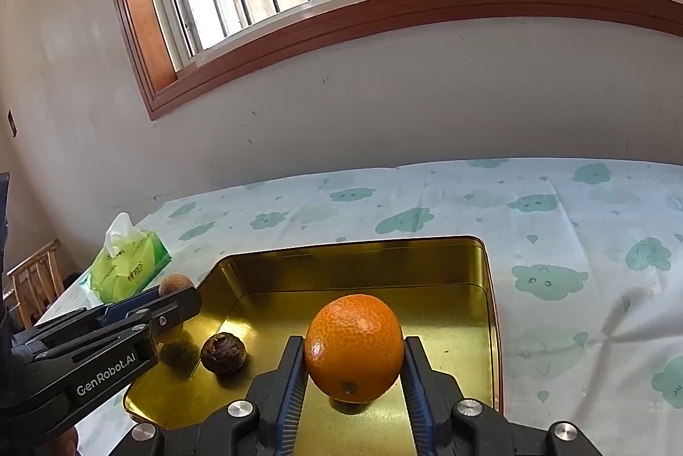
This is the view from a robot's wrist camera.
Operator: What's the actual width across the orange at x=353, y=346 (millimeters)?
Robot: 33 mm
